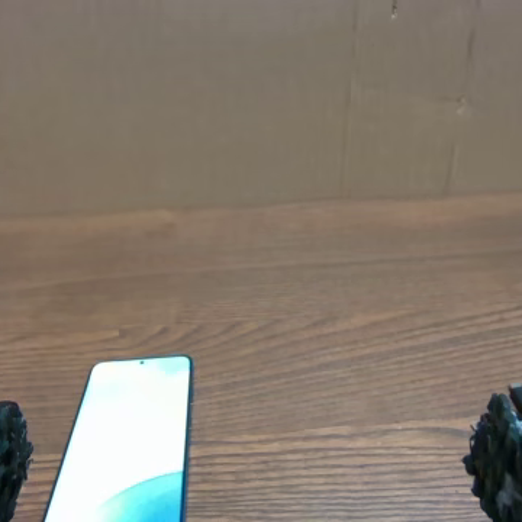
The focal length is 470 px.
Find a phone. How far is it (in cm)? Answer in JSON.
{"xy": [121, 483], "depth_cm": 26.9}
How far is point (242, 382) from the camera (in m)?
0.346
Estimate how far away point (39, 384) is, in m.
0.349
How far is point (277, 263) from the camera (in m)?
0.495
